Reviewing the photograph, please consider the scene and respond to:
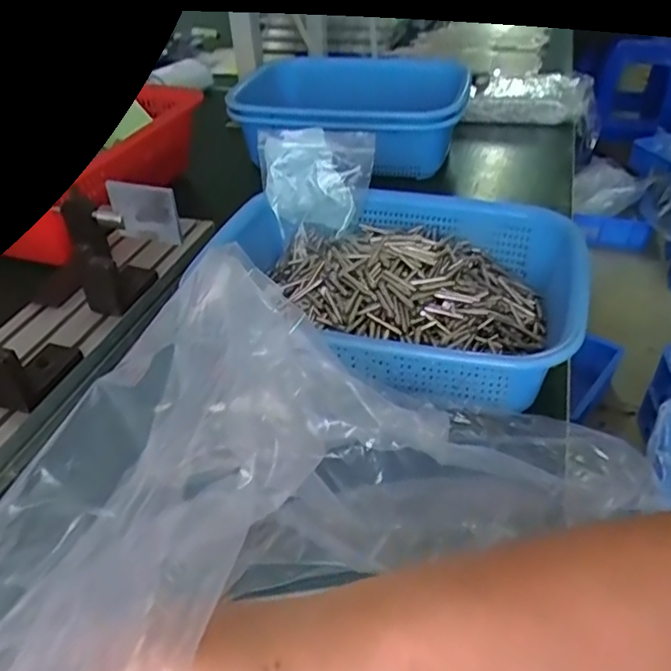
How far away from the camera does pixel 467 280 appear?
18.78 inches

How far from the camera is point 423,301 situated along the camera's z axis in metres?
0.449

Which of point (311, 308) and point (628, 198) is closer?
point (311, 308)

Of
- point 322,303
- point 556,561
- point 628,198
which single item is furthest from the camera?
point 628,198

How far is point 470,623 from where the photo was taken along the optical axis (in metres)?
0.228

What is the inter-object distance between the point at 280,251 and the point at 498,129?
514 mm

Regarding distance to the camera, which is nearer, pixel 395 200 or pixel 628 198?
pixel 395 200

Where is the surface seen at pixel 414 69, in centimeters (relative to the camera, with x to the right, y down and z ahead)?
(10.2, -34.3, 76.6)

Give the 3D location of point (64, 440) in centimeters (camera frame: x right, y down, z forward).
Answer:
(-12.7, 5.0, 27.9)

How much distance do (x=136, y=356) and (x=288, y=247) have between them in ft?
0.888

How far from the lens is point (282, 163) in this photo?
0.512 meters

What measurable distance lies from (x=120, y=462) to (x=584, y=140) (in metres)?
0.880

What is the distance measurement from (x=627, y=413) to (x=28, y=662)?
4.904 feet

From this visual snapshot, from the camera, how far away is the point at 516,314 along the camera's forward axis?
0.469m

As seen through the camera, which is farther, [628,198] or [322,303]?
[628,198]

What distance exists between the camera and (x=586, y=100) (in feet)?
3.024

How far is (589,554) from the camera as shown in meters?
0.285

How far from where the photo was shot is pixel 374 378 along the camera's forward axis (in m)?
0.367

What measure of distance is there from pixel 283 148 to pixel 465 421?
0.278 metres

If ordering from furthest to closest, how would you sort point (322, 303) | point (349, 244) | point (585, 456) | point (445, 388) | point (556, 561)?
point (349, 244), point (322, 303), point (445, 388), point (585, 456), point (556, 561)

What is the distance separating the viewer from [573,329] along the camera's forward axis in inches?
14.78

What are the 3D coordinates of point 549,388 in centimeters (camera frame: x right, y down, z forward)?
(15.4, 3.8, 42.6)

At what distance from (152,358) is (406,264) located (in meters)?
0.238
